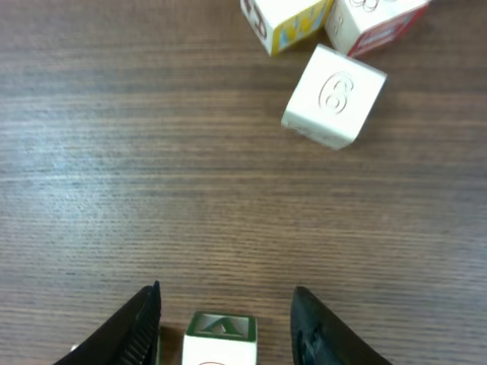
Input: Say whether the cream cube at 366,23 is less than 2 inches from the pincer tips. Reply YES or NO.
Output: NO
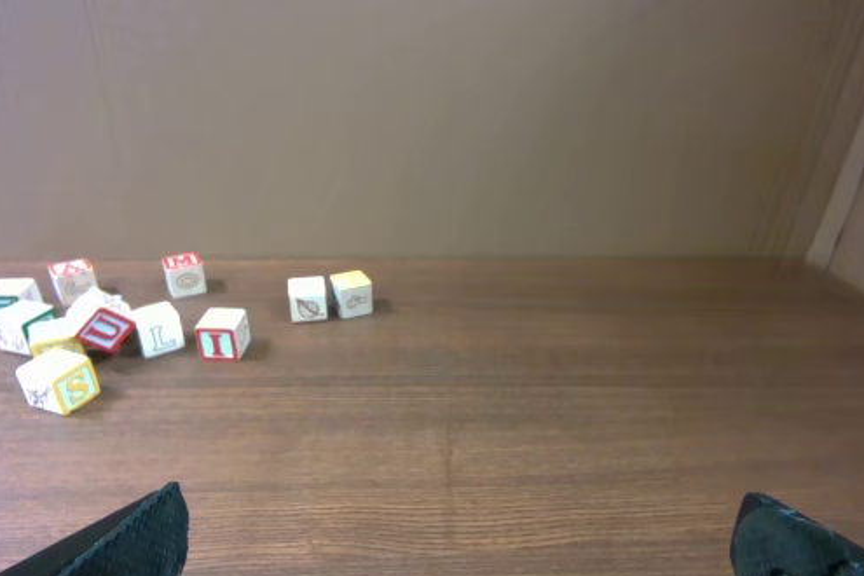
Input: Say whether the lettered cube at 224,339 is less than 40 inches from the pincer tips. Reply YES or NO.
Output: YES
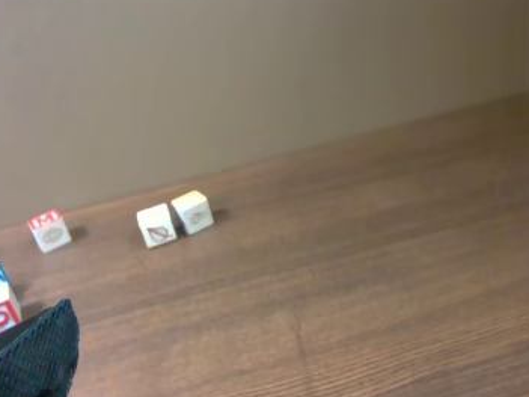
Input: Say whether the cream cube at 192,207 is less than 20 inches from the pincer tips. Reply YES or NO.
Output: YES
